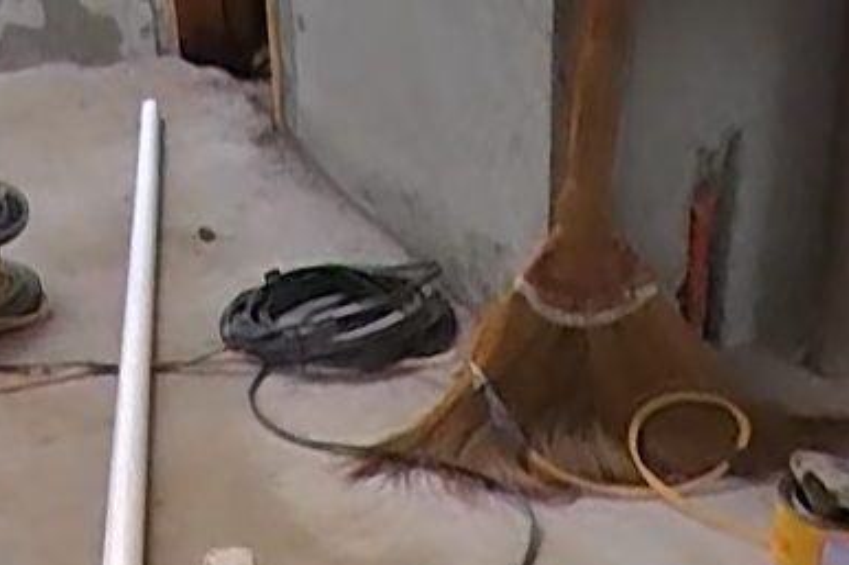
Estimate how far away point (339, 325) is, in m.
1.41
